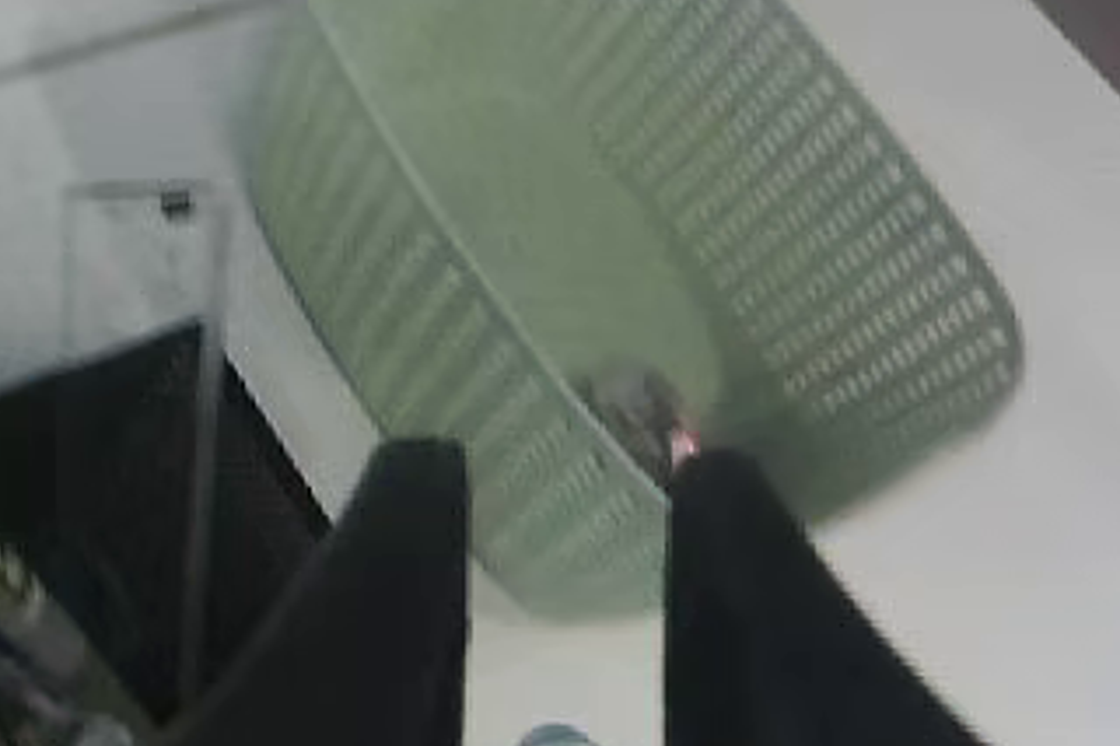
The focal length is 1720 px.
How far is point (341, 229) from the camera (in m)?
0.449
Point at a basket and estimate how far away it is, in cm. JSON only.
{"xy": [551, 145], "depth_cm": 57.1}
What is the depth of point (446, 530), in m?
0.104
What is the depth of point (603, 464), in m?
0.393
